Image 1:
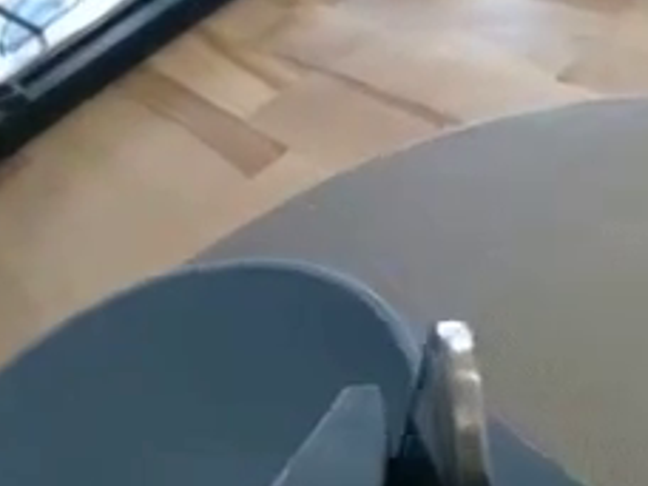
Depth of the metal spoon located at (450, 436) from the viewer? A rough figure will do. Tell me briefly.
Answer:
8 cm, roughly.
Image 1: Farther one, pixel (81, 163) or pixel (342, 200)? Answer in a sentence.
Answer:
It would be pixel (81, 163).
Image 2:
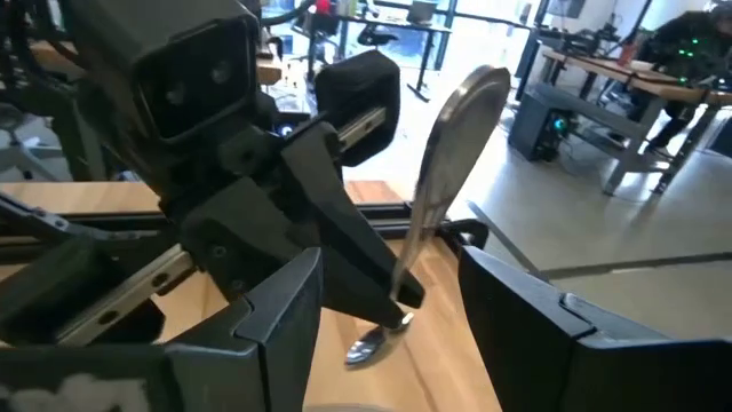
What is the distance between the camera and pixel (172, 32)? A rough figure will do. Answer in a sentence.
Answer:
Pixel (172, 32) sits about 11 cm away.
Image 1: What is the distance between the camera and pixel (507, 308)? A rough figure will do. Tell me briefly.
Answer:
Roughly 29 cm.
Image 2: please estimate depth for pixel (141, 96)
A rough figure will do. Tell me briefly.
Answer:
Maybe 12 cm.
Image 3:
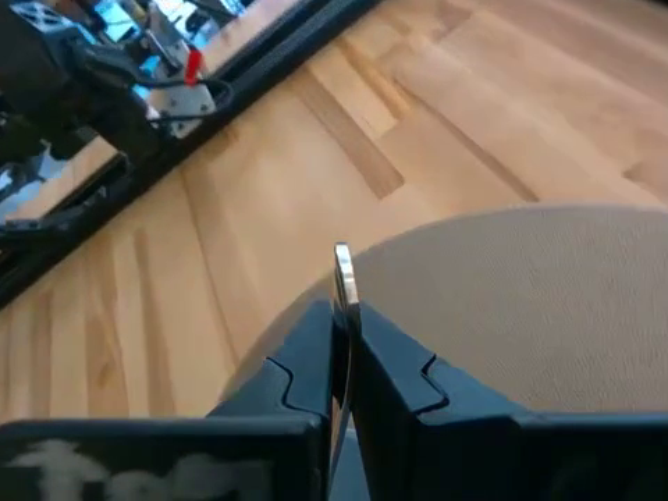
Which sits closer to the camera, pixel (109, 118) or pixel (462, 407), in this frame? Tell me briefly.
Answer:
Pixel (462, 407), I think.
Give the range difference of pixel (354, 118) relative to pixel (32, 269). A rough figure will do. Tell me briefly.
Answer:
Roughly -11 cm.
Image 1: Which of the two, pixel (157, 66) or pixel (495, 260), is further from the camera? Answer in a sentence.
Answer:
Pixel (157, 66) is farther.
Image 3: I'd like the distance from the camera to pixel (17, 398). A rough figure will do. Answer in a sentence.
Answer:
I'd say 40 cm.
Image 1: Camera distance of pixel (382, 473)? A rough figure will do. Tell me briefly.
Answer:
8 cm or so.
